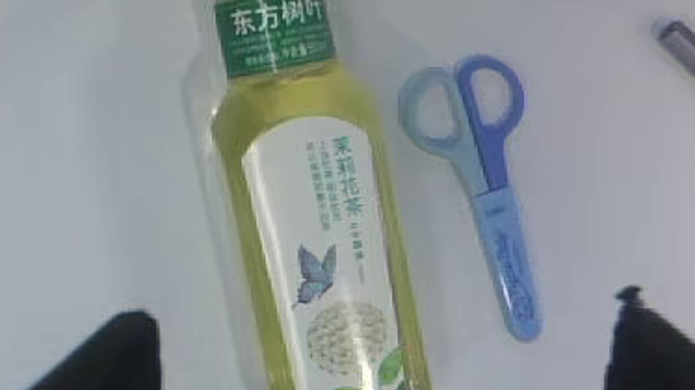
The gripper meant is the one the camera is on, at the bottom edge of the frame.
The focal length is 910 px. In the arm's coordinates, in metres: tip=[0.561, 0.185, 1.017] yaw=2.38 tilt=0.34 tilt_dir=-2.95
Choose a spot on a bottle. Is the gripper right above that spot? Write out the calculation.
Bottle: pixel (296, 127)
Where the gripper would land: (262, 176)
Gap right in the picture: about 0.012 m
Gap up in the picture: about 0.017 m
Picture right, in the arm's axes = (cos(yaw), sin(yaw)) = (cos(2.38), sin(2.38)) = (-0.724, 0.690)
Picture up, in the arm's axes = (-sin(yaw), cos(yaw)) = (-0.690, -0.724)
Move = gap right * picture right + gap up * picture up = 0.012 * (-0.724, 0.690) + 0.017 * (-0.690, -0.724) = (-0.020, -0.004) m
Goal = tip + move = (0.561, 0.185) + (-0.020, -0.004) = (0.541, 0.181) m
Distance to move = sqrt((-0.020)^2 + (-0.004)^2) = 0.02040 m
Lined up (within 0.02 m)? 0.02040 >= 0.02, so no
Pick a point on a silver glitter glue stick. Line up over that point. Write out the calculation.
Silver glitter glue stick: pixel (692, 52)
Where the gripper would land: (262, 176)
Gap right in the picture: about 0.188 m
Gap up in the picture: about 0.044 m
Picture right, in the arm's axes = (cos(yaw), sin(yaw)) = (cos(2.38), sin(2.38)) = (-0.724, 0.690)
Picture up, in the arm's axes = (-sin(yaw), cos(yaw)) = (-0.690, -0.724)
Move = gap right * picture right + gap up * picture up = 0.188 * (-0.724, 0.690) + 0.044 * (-0.690, -0.724) = (-0.166, 0.098) m
Goal = tip + move = (0.561, 0.185) + (-0.166, 0.098) = (0.395, 0.283) m
Distance to move = sqrt((-0.166)^2 + 0.098^2) = 0.193 m
Lined up before moving (within 0.02 m)? 0.193 >= 0.02, so no
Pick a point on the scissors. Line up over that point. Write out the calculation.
Scissors: pixel (472, 147)
Where the gripper would land: (262, 176)
Gap right in the picture: about 0.092 m
Gap up in the picture: about 0.003 m
Picture right, in the arm's axes = (cos(yaw), sin(yaw)) = (cos(2.38), sin(2.38)) = (-0.724, 0.690)
Picture up, in the arm's axes = (-sin(yaw), cos(yaw)) = (-0.690, -0.724)
Move = gap right * picture right + gap up * picture up = 0.092 * (-0.724, 0.690) + 0.003 * (-0.690, -0.724) = (-0.069, 0.061) m
Goal = tip + move = (0.561, 0.185) + (-0.069, 0.061) = (0.492, 0.246) m
Distance to move = sqrt((-0.069)^2 + 0.061^2) = 0.092 m
Lined up before moving (within 0.02 m)? 0.092 >= 0.02, so no
